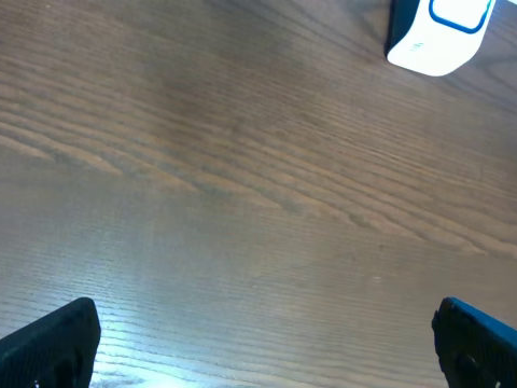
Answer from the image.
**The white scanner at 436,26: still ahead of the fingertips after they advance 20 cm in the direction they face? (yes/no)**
Yes

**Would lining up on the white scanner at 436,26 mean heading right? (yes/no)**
Yes

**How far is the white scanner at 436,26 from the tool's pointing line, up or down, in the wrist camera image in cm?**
Up: 7.1 cm

